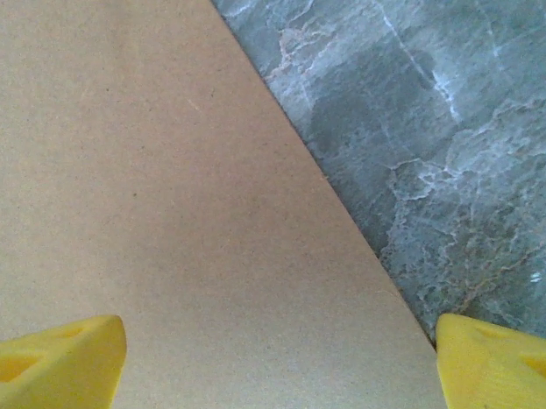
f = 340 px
<question>What's the range from the camera to the spot at pixel 113,310? A rough figure will do. Reply in plain English.</question>
<answer>That's 12 centimeters.</answer>
<question>How far back from the lens is the board at 150,198? A rough figure will do. Reply in plain English.</question>
<answer>Looks like 10 centimeters.</answer>
<question>How far is the spot at pixel 113,310 away from the grey marbled tabletop at 431,155? A rough figure will do. Reply in plain English.</question>
<answer>Just about 11 centimeters.</answer>
<question>In this picture, how far from the camera is the spot at pixel 308,357? A rough figure will do. Reply in plain English.</question>
<answer>I'd estimate 10 centimeters.</answer>
<question>In three-dimensional space, how far apart are the board at 150,198 and the spot at pixel 437,121? A rough figure will do. Reply in plain English.</question>
<answer>roughly 8 centimeters</answer>
<question>Can you tell how far the grey marbled tabletop at 431,155 is from the camera? A rough figure will do. Reply in plain English.</question>
<answer>About 8 centimeters.</answer>
<question>From the spot at pixel 253,64, how far is the spot at pixel 308,357? A rough figure will do. Reply in plain English.</question>
<answer>Looks like 9 centimeters.</answer>
